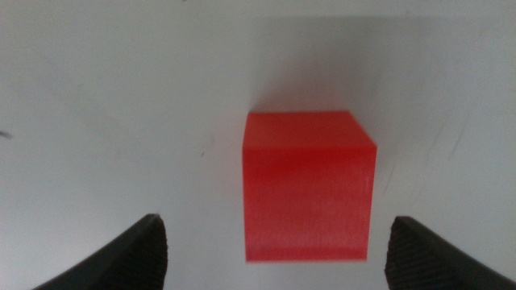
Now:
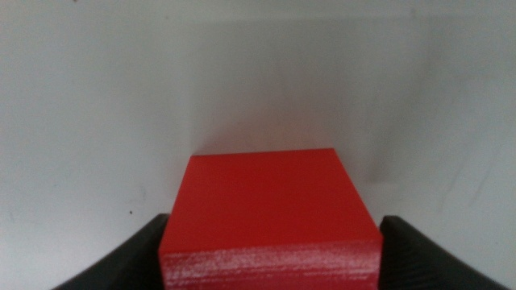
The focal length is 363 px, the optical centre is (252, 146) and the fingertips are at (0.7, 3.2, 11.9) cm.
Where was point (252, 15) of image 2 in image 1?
[298, 14]
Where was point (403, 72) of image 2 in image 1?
[399, 56]
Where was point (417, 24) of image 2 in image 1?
[409, 22]
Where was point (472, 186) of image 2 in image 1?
[449, 143]
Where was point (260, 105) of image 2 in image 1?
[299, 78]
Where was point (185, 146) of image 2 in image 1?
[245, 105]
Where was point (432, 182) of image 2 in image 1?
[420, 139]
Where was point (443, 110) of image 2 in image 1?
[427, 85]
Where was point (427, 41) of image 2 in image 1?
[416, 35]
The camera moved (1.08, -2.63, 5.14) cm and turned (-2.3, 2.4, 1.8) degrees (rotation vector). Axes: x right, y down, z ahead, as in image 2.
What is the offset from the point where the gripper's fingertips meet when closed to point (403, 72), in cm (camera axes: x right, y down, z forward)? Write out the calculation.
In image 1: (399, 56)
Lens distortion: small
Without the rotation = (399, 56) rotated by (2.3, -2.4, -1.8) degrees = (380, 38)
Shift in y = 38 − 72 = -34 px
Pixels from centre = 38 − 146 = -108 px
Depth = (focal length × move down − pixels from centre × move ahead) ÷ shift = (363 × (-2.63) − (-108) × 5.14) ÷ (-34) = (-954.69 − (-555.12)) ÷ (-34) = -399.57 ÷ (-34) = 11.8 cm
Right of the camera = (x − centre x) × depth ÷ focal length = (403 − 252) × 11.8 ÷ 363 = 4.9 cm
Down from the camera = (y − centre y) × depth ÷ focal length = (72 − 146) × 11.8 ÷ 363 = -2.4 cm
From the fingertips = (right, down, depth) − fingertips = (4.9, -2.4, 11.8) − (0.7, 3.2, 11.9) = (4.2, -5.6, -0.1) cm
If I closed now, would that point be between the fingertips? no
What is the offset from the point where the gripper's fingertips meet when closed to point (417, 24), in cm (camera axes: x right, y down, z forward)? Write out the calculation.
In image 1: (409, 22)
Lens distortion: small
Without the rotation = (409, 22) rotated by (2.3, -2.4, -1.8) degrees = (389, 3)
Shift in x = 389 − 417 = -28 px
Pixels from centre = 389 − 252 = 137 px
Depth = (focal length × move right − pixels from centre × move ahead) ÷ shift = (363 × 1.08 − 137 × 5.14) ÷ (-28) = (392.04 − 704.18) ÷ (-28) = -312.14 ÷ (-28) = 11.1 cm
Right of the camera = (x − centre x) × depth ÷ focal length = (417 − 252) × 11.1 ÷ 363 = 5.0 cm
Down from the camera = (y − centre y) × depth ÷ focal length = (24 − 146) × 11.1 ÷ 363 = -3.7 cm
From the fingertips = (right, down, depth) − fingertips = (5.0, -3.7, 11.1) − (0.7, 3.2, 11.9) = (4.3, -6.9, -0.8) cm
If I closed now, would that point be between the fingertips? no
